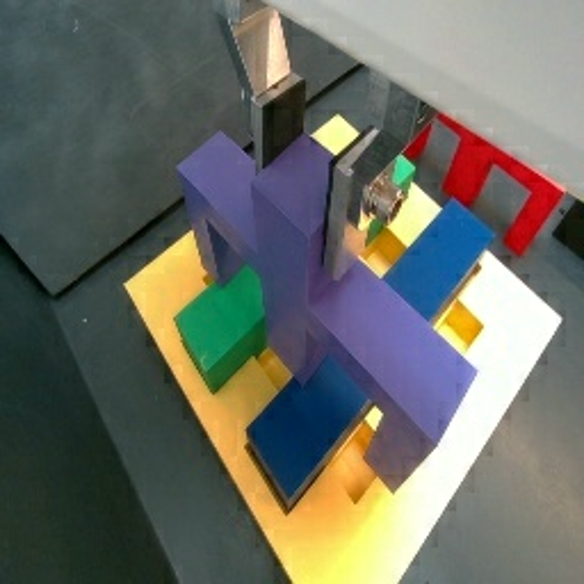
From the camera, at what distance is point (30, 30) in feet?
0.963

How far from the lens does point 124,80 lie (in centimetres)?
33.0

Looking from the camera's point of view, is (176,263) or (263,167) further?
(176,263)

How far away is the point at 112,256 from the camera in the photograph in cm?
34.8

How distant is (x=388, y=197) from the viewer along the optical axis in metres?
0.115

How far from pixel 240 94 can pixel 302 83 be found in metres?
0.270

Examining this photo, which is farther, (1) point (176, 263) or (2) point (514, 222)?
(2) point (514, 222)

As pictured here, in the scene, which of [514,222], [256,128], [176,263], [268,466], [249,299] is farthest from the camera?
[514,222]

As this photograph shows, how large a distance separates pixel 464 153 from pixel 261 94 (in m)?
0.281

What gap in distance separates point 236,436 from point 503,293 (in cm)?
21.0

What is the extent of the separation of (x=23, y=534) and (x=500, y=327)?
0.975 feet

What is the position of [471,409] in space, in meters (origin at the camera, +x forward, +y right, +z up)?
(0.230, 0.120, -0.056)

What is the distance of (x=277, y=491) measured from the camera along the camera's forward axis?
0.687ft

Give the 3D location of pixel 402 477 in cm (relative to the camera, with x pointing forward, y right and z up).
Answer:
(17.8, 5.9, -6.9)

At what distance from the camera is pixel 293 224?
0.446ft

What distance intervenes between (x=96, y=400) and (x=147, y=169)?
0.168 metres

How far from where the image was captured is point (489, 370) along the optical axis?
0.789 ft

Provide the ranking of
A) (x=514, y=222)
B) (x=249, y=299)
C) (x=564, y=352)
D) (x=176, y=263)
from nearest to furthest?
(x=249, y=299)
(x=176, y=263)
(x=564, y=352)
(x=514, y=222)

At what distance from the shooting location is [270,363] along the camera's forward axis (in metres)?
0.272

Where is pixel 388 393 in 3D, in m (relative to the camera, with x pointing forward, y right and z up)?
(0.144, 0.042, -0.030)

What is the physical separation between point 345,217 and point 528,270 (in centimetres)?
30.3

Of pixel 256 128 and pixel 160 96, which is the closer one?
pixel 256 128

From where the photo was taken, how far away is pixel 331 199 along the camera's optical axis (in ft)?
0.409
